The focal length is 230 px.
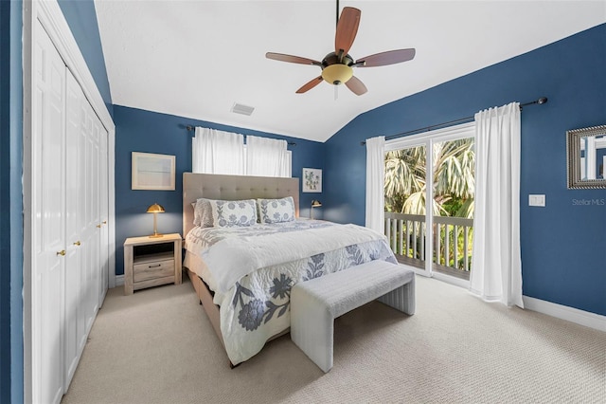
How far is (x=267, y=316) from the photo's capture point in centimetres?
177

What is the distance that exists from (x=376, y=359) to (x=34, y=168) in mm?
2197

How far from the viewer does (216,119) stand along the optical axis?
366 centimetres

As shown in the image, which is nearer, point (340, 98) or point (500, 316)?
point (500, 316)

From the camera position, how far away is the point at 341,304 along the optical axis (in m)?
1.67

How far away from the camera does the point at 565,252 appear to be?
2.25 metres

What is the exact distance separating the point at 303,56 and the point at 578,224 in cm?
319

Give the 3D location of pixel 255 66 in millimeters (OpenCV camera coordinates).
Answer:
(-565, -1595, 2715)

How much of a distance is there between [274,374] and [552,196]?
3.06m

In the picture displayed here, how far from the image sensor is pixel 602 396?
1.39 m

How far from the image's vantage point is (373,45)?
2.43 metres

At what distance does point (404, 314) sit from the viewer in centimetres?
233

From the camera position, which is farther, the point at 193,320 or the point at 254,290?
the point at 193,320

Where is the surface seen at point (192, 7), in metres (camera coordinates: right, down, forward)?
(-0.95, -1.68, 1.98)

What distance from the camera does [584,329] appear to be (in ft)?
6.74

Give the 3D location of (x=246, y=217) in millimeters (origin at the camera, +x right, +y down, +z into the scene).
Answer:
(-791, 219, 3225)

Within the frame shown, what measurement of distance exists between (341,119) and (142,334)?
417 centimetres

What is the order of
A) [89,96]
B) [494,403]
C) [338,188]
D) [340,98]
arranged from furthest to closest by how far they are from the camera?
[338,188] > [340,98] > [89,96] > [494,403]

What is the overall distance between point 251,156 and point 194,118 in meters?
1.03

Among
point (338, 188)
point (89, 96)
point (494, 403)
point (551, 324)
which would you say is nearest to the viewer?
point (494, 403)

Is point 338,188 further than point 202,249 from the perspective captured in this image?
Yes

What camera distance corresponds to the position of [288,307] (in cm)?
189

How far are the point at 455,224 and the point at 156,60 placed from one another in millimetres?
4340
